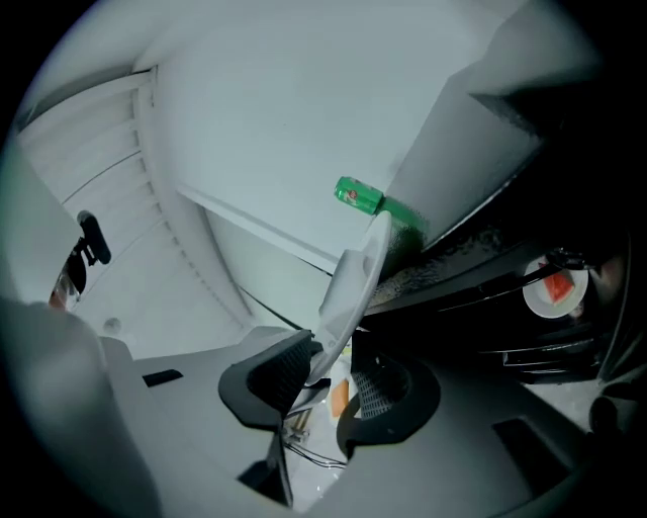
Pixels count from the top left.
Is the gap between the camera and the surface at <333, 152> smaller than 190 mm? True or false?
False
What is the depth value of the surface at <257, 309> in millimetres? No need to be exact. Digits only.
2723
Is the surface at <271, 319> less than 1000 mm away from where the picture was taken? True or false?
False
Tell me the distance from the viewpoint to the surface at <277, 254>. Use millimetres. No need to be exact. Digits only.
1035
